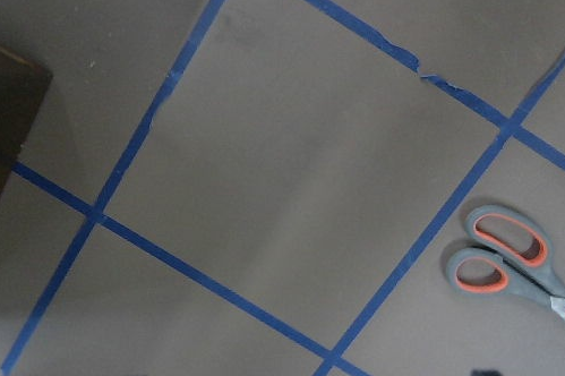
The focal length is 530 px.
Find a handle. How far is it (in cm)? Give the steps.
Position in the image: (532, 262)
Edge pixels: (512, 263), (538, 226)
Apparent size = sqrt((538 - 512)^2 + (263 - 226)^2) = 45 px
True size ≈ 3.5 cm
Distance from the camera = focal length * true size / apparent size = 530 * 3.5 / 45 = 41.2 cm
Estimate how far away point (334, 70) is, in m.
0.399
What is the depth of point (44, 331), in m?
0.473
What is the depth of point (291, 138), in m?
0.414
